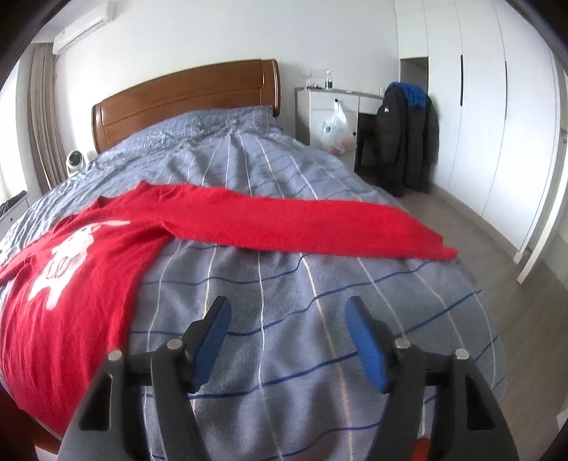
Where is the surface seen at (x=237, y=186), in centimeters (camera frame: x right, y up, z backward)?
(-8.7, 9.9, -37.4)

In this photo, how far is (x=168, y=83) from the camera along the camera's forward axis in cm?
130.5

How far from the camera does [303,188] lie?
13.42 inches

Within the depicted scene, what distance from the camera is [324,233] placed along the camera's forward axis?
0.221 metres

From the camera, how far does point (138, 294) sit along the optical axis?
179 millimetres

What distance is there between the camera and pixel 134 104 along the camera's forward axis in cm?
128.9

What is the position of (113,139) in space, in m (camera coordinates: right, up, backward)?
(-1.603, 0.957, -1.377)

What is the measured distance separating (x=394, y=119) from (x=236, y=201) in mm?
1656

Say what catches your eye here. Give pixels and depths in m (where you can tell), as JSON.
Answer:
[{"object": "sweater", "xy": [71, 283]}, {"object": "white cabinet", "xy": [327, 113], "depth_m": 1.471}, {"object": "chair", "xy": [408, 141], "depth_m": 1.476}, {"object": "wooden headboard", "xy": [185, 95], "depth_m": 1.406}]

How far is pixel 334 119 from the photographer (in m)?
1.483

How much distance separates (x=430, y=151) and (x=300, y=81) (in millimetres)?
1366

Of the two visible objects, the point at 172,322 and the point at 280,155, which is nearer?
the point at 172,322

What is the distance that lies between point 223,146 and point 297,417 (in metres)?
0.739

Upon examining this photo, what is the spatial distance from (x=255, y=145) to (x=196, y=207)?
370 mm

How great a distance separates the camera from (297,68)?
1563mm

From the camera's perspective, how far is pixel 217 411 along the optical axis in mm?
103

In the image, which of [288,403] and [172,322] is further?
[172,322]

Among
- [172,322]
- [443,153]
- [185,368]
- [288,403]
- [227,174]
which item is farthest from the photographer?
[443,153]
